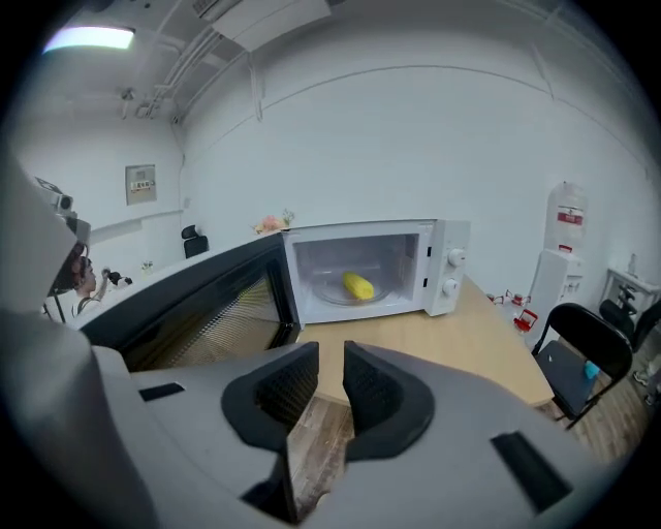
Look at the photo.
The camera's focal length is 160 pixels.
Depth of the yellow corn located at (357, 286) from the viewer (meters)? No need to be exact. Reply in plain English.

The scene depth at the yellow corn located at (357, 286) is 0.37 m.

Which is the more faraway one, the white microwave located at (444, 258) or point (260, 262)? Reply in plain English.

Of the pair the white microwave located at (444, 258) and point (260, 262), the one farther out is the white microwave located at (444, 258).

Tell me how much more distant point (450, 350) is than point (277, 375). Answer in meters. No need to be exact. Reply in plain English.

Subtracting the depth of point (277, 375) from that of point (450, 350) gives 0.20 m.

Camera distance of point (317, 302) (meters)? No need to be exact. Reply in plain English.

The distance from the camera to point (317, 302) is 0.42 m.

